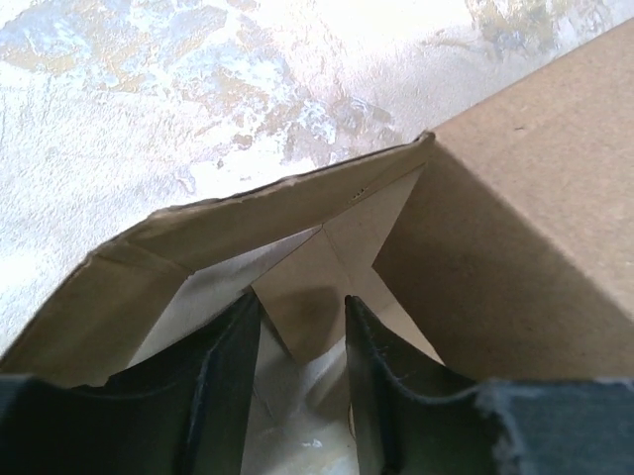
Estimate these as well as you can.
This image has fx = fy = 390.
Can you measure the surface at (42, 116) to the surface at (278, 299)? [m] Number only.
0.104
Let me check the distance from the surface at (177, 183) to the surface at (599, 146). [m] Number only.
0.130
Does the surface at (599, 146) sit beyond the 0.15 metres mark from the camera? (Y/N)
N
